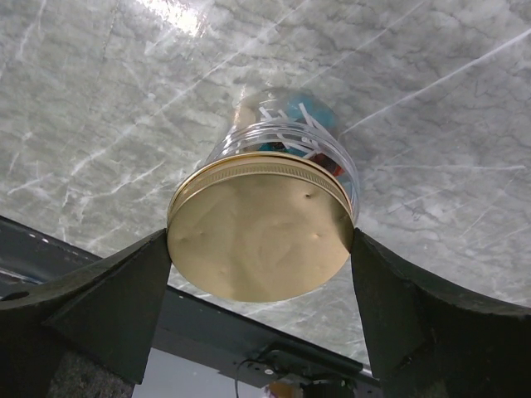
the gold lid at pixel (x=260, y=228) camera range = 13.4 cm.
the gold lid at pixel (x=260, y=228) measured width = 7.6 cm.
